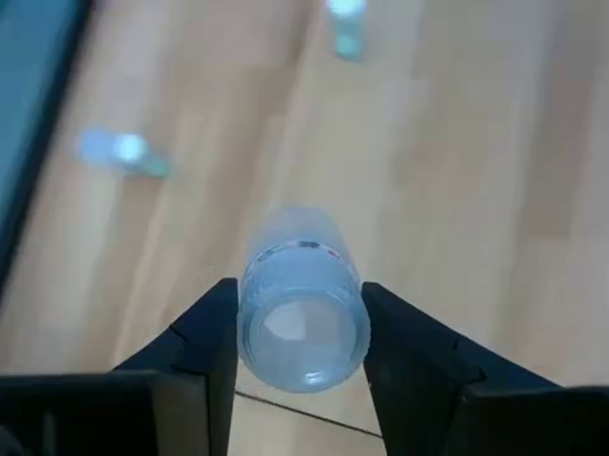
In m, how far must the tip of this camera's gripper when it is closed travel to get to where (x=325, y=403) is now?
0.24

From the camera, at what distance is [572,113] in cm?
37.8

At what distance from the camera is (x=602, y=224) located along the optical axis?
0.36 meters

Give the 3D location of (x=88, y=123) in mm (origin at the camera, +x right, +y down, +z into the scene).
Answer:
(-242, -117, 438)

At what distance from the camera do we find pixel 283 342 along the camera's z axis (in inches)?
3.71

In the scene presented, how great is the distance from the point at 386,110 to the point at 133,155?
22.4 centimetres

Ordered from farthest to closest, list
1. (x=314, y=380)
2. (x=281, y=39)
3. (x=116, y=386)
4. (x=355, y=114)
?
(x=281, y=39)
(x=355, y=114)
(x=314, y=380)
(x=116, y=386)

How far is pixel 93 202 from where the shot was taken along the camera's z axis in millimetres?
421

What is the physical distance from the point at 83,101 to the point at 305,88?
10.37 inches

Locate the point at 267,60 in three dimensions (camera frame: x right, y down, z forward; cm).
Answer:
(-4.0, -17.4, 42.5)

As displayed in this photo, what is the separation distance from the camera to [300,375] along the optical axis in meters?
0.10

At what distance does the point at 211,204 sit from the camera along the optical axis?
0.40 metres

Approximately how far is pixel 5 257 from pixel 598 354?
1.863 ft

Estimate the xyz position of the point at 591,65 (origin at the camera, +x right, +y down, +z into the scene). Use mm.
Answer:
(252, -144, 384)

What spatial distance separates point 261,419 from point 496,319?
0.21 metres

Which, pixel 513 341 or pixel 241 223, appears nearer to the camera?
pixel 513 341

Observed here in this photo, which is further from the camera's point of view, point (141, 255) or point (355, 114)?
point (141, 255)

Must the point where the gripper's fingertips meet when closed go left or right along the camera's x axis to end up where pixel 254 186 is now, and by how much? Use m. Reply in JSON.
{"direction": "left", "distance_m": 0.050}

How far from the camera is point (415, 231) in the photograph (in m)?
0.33

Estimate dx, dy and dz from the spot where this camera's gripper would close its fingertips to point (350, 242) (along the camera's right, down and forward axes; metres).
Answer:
(0.036, -0.008, 0.227)

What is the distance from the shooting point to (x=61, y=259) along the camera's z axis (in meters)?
0.41

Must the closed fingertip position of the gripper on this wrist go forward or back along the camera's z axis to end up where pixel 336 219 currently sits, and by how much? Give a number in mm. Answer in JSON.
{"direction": "forward", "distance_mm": 232}

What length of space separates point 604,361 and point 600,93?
22.7 cm

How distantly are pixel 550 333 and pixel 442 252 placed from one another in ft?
0.38

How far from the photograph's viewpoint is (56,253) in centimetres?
41.5

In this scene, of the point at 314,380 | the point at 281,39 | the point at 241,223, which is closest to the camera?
the point at 314,380

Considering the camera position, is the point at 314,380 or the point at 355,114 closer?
the point at 314,380
